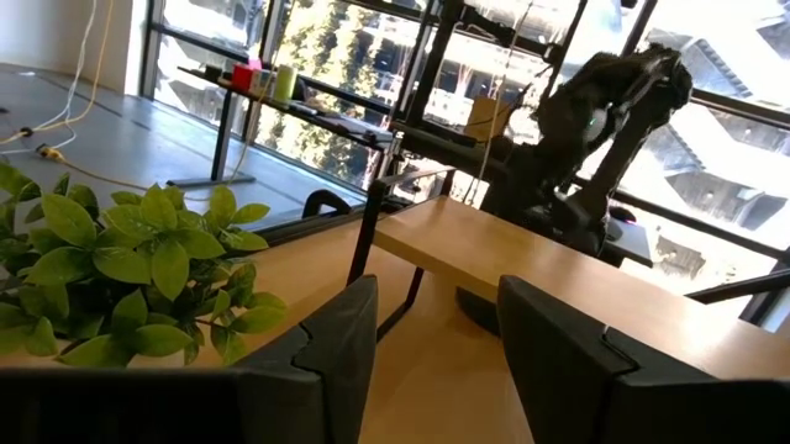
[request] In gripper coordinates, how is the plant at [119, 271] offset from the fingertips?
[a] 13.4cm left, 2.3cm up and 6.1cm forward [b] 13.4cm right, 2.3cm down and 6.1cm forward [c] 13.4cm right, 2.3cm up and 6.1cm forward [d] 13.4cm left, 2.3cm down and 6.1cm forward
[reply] d
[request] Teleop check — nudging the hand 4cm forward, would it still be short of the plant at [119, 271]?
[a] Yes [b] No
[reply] a
